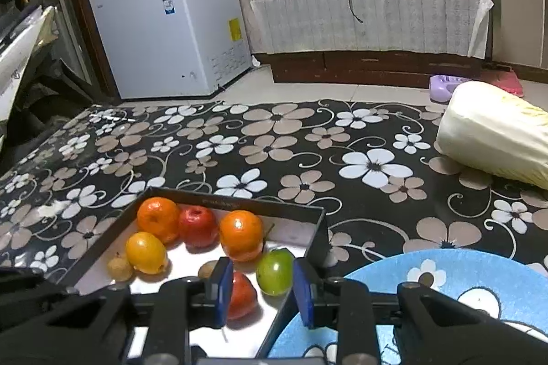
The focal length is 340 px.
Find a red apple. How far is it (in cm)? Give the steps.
Position in the image: (196, 226)
Edge pixels: (198, 205), (198, 247)
Apparent span = 247 - 205 = 42 px
Actual span: about 3.5 cm
Distance from the camera = focal length * actual span / apparent span = 340 * 3.5 / 42 = 28.3 cm
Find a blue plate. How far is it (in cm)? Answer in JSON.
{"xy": [493, 284], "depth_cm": 17.7}
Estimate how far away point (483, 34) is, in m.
1.21
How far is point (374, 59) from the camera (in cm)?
157.2
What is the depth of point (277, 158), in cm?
39.6
